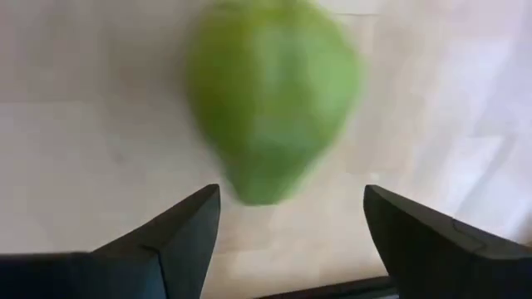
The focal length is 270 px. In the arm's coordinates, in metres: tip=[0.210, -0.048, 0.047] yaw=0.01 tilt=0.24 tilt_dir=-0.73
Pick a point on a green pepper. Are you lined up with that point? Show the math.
Green pepper: pixel (270, 95)
Spot straight below the gripper: (268, 133)
Gap right in the image ≈ 0.001 m
Gap up in the image ≈ 0.022 m
Image right, in the arm's axes = (cos(yaw), sin(yaw)) = (cos(0.01), sin(0.01)) = (1.000, 0.010)
Image up, in the arm's axes = (-sin(yaw), cos(yaw)) = (-0.010, 1.000)
Move = gap right × image right + gap up × image up = 0.001 × (1.000, 0.010) + 0.022 × (-0.010, 1.000) = (0.001, 0.022) m
Goal = tip + move = (0.210, -0.048) + (0.001, 0.022) = (0.211, -0.026) m
Length of the move = √(0.001² + 0.022²) = 0.022 m
Lined up (within 0.02 m)? 0.022 ≥ 0.02, so no
